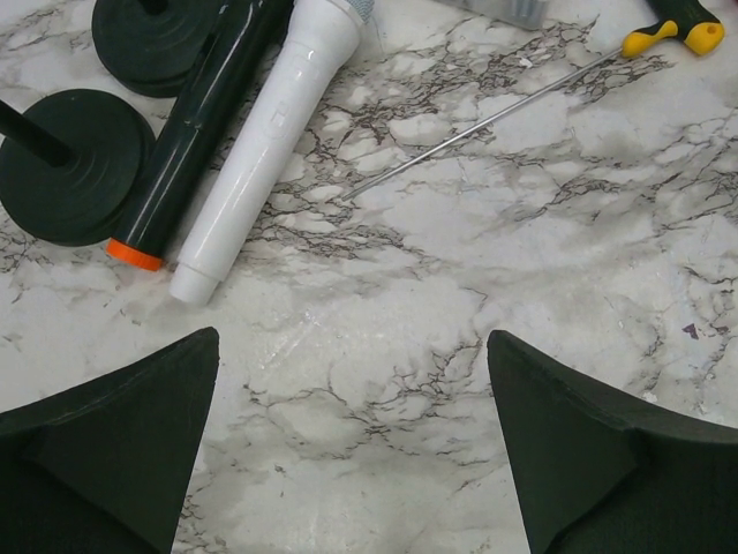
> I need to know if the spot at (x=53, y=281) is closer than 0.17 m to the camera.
No.
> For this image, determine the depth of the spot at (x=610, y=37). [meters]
0.294 m.
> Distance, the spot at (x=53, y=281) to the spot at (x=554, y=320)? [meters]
0.331 m.
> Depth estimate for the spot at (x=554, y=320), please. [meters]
0.268 m.
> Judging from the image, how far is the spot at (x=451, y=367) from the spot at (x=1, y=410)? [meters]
0.296 m.
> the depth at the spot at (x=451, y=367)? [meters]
0.270 m.
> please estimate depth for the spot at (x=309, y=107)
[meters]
0.283 m.
